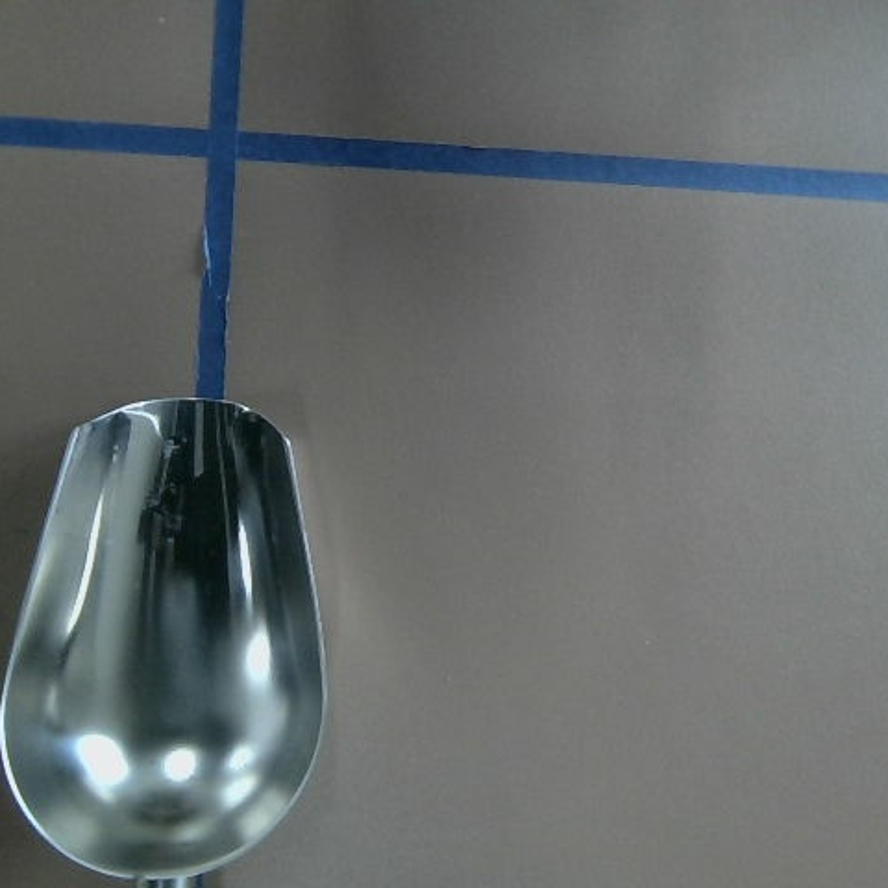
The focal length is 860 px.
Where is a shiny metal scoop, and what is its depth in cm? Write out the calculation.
Position in the image: (161, 716)
Endpoints: (22, 610), (322, 668)
Apparent span = √((322 - 22)² + (668 - 610)²) = 306 px
Physical span ≈ 9.6 cm
Distance from the camera = focal length × physical span / apparent span = 860 × 9.6 / 306 = 27.0 cm
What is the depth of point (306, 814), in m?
0.31
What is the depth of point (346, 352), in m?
0.30
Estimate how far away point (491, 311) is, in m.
0.31
